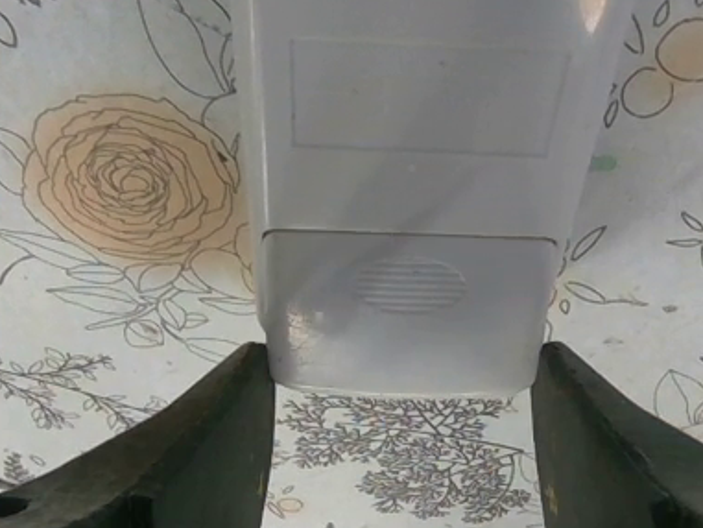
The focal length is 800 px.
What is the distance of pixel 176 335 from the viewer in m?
0.176

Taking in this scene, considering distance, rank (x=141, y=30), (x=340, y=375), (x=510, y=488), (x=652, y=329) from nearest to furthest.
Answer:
(x=141, y=30), (x=340, y=375), (x=652, y=329), (x=510, y=488)

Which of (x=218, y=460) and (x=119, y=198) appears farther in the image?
(x=119, y=198)

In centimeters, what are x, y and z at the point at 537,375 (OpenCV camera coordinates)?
(3.3, 2.0, 14.1)

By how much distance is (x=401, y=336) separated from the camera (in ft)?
0.460

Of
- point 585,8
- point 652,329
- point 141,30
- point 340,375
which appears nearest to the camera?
point 585,8

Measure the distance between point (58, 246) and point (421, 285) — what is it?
7.3 centimetres

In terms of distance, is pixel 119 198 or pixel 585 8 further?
pixel 119 198

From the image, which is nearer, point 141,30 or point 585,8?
point 585,8

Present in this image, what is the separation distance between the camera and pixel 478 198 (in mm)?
121

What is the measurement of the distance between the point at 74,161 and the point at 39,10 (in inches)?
1.13

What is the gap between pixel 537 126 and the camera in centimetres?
11.2

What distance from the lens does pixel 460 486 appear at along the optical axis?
0.220 meters

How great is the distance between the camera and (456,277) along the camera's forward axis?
0.132 metres

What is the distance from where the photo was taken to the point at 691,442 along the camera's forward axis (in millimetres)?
93

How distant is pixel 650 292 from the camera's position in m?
0.164

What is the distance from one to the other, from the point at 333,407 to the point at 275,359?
5.4 centimetres

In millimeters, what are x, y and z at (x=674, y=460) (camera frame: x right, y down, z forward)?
(36, 22, 87)

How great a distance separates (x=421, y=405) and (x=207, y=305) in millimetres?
59

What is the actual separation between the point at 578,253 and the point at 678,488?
8.4 cm

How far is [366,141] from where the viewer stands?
11.5 centimetres

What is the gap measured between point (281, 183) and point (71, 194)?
0.049 metres

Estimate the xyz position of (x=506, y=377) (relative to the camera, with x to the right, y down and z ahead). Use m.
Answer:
(0.029, 0.021, 0.145)
